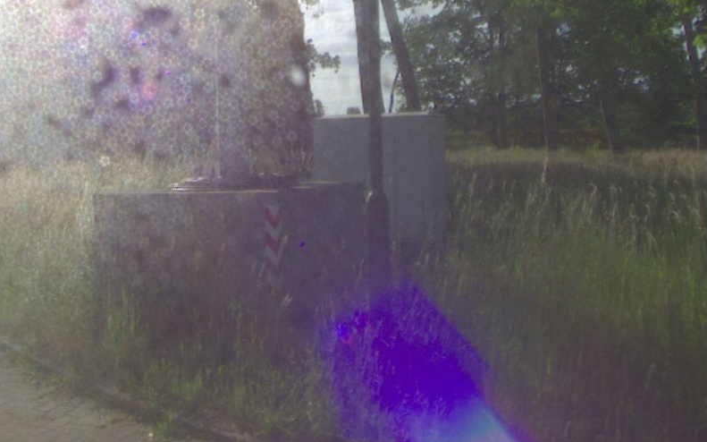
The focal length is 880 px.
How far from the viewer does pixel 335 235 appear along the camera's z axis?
592 cm

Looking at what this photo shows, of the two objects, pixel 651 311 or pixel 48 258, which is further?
pixel 48 258

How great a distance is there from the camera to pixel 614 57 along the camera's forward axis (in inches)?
738

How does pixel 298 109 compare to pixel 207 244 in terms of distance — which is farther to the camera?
pixel 298 109

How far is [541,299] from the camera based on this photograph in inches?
186

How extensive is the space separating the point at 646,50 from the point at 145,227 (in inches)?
595

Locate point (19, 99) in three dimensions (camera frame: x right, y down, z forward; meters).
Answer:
(-19.88, -6.84, 49.75)

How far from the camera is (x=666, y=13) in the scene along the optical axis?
17.8m

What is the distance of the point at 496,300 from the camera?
5.17 m

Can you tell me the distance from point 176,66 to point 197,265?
15262 mm

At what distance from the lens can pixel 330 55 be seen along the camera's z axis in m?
23.3

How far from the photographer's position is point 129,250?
5563mm

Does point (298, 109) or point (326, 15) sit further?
point (298, 109)

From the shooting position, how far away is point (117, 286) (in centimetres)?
563

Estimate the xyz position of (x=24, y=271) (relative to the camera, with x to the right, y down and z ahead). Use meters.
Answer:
(-2.84, 0.43, 7.33)

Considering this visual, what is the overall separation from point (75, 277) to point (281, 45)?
725 centimetres

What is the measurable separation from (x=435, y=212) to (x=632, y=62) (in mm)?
10920

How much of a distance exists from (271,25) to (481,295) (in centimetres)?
769

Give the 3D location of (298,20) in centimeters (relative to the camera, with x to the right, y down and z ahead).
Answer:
(-80, -274, 1236)

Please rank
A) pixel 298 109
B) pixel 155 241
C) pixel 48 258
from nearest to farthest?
1. pixel 155 241
2. pixel 48 258
3. pixel 298 109

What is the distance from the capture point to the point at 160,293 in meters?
5.48

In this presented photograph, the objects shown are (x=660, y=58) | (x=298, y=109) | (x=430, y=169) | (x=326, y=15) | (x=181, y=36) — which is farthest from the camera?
(x=181, y=36)

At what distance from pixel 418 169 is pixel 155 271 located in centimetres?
297
